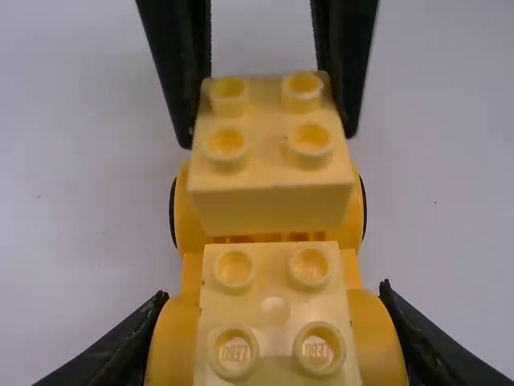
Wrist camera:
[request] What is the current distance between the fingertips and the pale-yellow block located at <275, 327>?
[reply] 3cm
